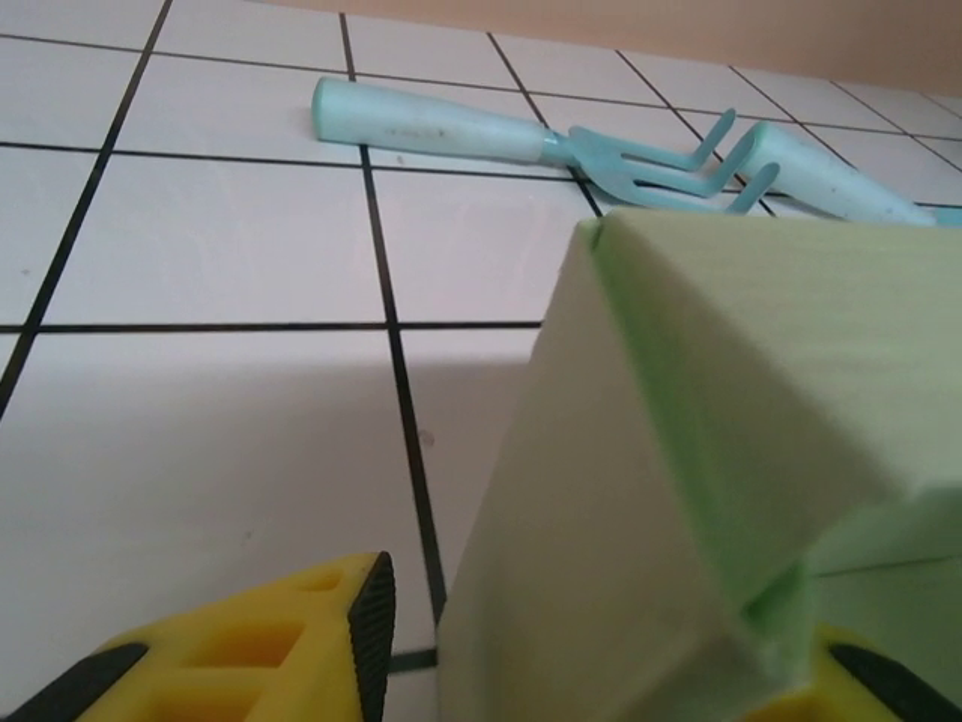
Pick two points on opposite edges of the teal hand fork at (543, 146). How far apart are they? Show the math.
Actual size ≈ 20.2 cm
Opposite edges: (316, 128), (743, 163)
Apparent size = √((743 − 316)² + (163 − 128)²) = 428 px
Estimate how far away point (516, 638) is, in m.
0.084
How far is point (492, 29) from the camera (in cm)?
42.0
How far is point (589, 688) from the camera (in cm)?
6.3
